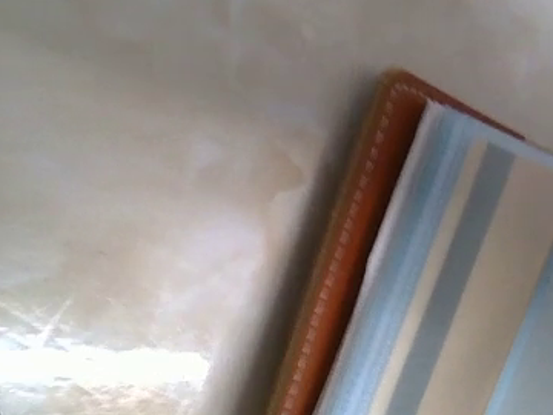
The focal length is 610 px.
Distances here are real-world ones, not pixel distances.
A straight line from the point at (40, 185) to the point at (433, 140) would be 7.4 centimeters long.
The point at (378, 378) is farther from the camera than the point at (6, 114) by 4.6 centimeters.
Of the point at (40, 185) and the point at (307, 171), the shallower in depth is the point at (40, 185).
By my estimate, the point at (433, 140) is 12.0 centimeters from the camera.
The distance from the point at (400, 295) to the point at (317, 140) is 3.7 centimeters.
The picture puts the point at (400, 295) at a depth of 12.8 centimeters.
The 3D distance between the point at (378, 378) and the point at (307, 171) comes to 4.8 centimeters.
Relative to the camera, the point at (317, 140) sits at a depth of 12.1 centimeters.
